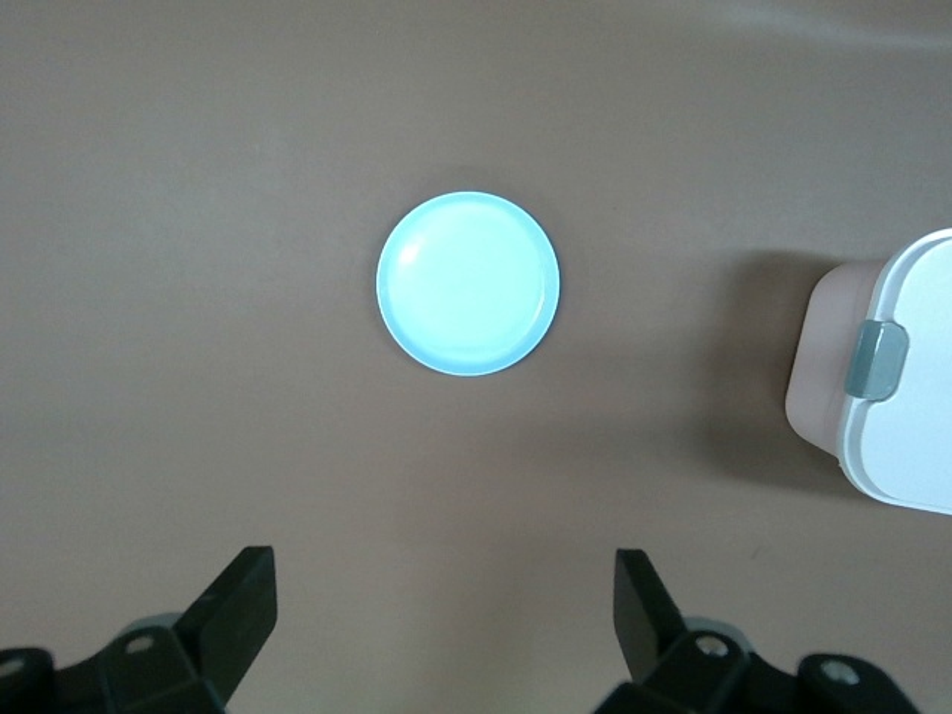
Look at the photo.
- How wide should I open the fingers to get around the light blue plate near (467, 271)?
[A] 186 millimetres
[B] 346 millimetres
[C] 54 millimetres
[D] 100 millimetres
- [A]
